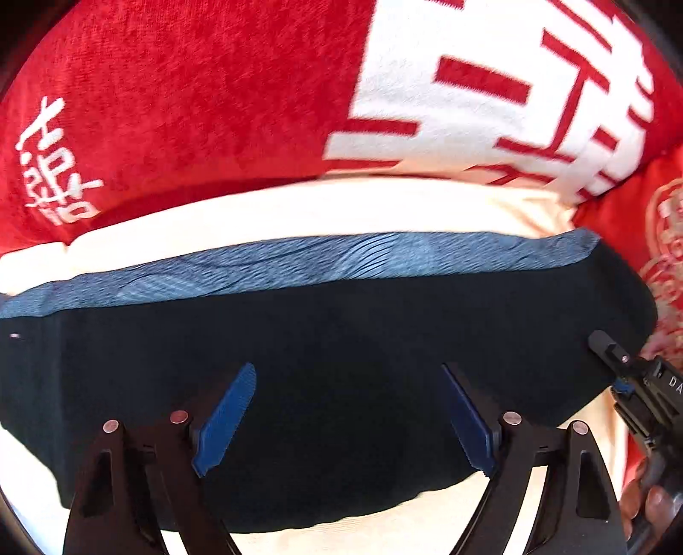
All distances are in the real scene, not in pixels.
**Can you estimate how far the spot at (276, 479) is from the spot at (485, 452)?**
~0.103 m

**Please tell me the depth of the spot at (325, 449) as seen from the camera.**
~0.116 m

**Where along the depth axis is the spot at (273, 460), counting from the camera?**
~0.112 m

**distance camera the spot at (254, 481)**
~0.106 m

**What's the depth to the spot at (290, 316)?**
~0.149 m

